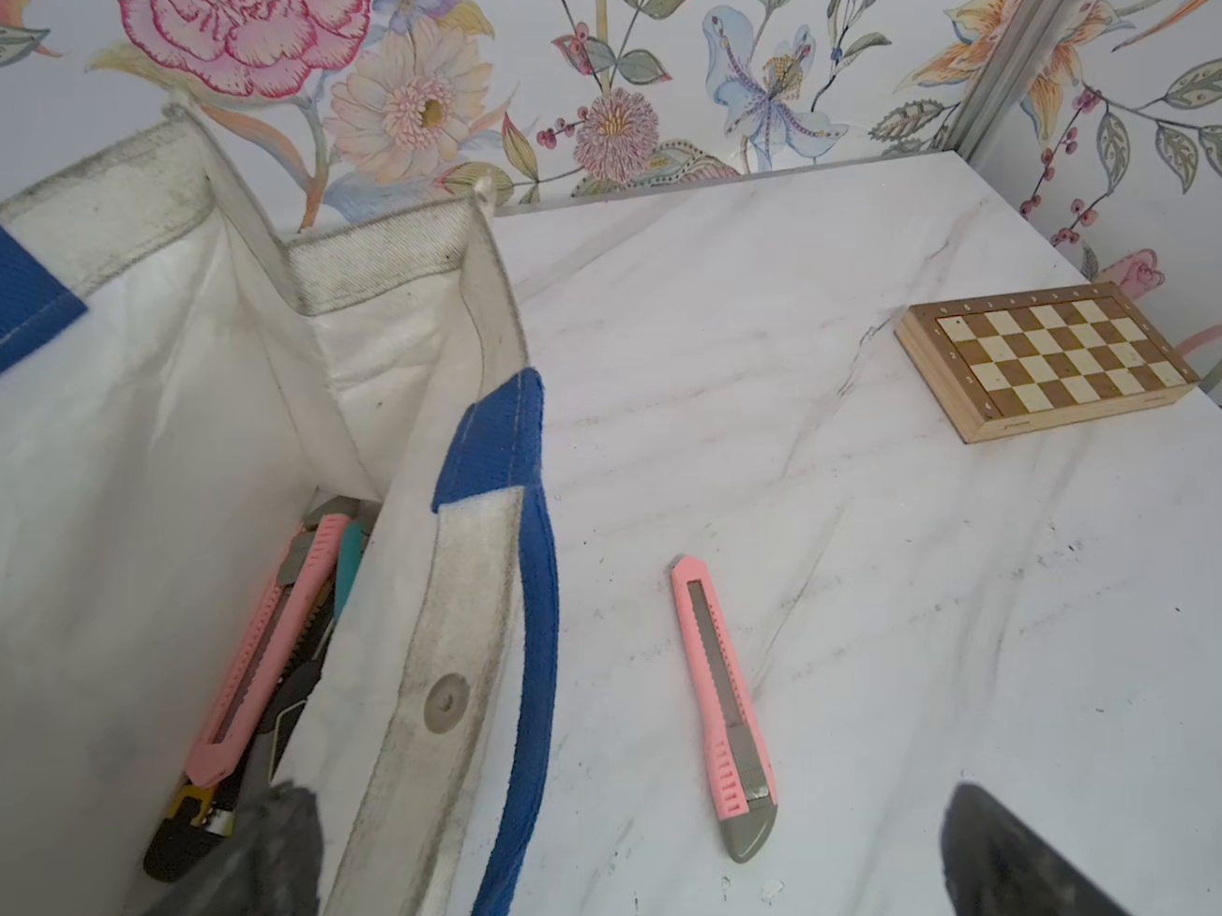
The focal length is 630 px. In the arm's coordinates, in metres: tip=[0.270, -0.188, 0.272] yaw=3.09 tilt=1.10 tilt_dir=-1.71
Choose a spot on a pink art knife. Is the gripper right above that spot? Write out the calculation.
Pink art knife: pixel (741, 779)
Going straight down, the gripper lands at: (550, 909)
Error right in the picture: about 0.096 m
Error up in the picture: about 0.054 m
Picture right, in the arm's axes = (cos(yaw), sin(yaw)) = (cos(3.09), sin(3.09)) = (-0.999, 0.052)
Picture up, in the arm's axes = (-sin(yaw), cos(yaw)) = (-0.052, -0.999)
Move = error right * picture right + error up * picture up = 0.096 * (-0.999, 0.052) + 0.054 * (-0.052, -0.999) = (-0.099, -0.049) m
Target = tip + move = (0.270, -0.188) + (-0.099, -0.049) = (0.171, -0.237) m
Distance to move = sqrt((-0.099)^2 + (-0.049)^2) = 0.110 m
Lined up (within 0.02 m)? 0.110 >= 0.02, so no
